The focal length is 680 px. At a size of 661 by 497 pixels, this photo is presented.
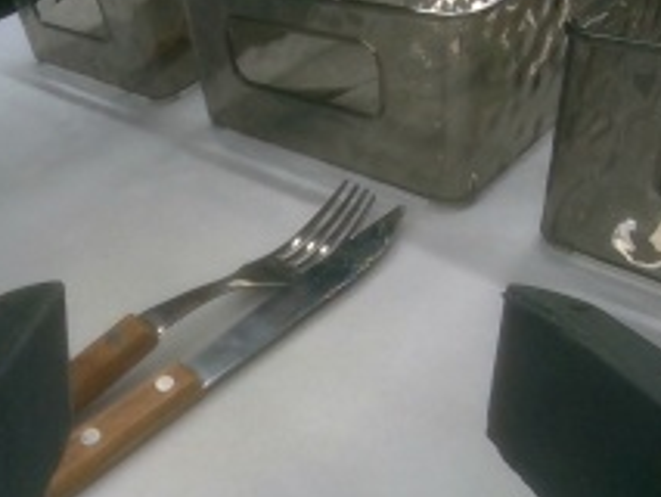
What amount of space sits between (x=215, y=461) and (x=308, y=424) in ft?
0.097

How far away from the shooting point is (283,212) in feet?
0.929

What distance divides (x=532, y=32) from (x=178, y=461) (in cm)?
19.4

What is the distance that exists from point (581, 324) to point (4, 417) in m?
0.071

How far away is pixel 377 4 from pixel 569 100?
7.2 cm

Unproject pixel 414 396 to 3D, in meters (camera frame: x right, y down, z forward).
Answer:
(0.024, 0.044, 0.205)

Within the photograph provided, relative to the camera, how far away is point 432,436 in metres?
0.194

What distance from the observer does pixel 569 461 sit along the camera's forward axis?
0.292ft

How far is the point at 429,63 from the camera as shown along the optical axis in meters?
0.241

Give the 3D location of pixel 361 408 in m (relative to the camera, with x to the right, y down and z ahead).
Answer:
(0.009, 0.048, 0.202)

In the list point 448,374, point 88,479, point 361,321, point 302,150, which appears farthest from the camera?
point 302,150

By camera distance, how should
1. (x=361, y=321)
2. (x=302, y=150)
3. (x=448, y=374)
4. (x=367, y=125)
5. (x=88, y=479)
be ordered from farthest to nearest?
(x=302, y=150), (x=367, y=125), (x=361, y=321), (x=448, y=374), (x=88, y=479)

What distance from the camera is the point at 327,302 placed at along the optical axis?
0.239 meters

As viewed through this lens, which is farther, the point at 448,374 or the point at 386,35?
the point at 386,35

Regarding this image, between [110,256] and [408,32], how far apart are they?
0.466ft

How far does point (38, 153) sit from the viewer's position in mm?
345

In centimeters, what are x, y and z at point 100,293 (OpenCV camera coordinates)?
(-8.9, 1.7, 25.2)

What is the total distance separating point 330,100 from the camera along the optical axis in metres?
0.282

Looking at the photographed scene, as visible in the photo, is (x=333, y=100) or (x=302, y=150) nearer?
(x=333, y=100)

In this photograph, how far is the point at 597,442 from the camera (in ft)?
0.275

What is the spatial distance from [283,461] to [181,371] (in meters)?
0.043

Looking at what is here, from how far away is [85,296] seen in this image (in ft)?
0.821
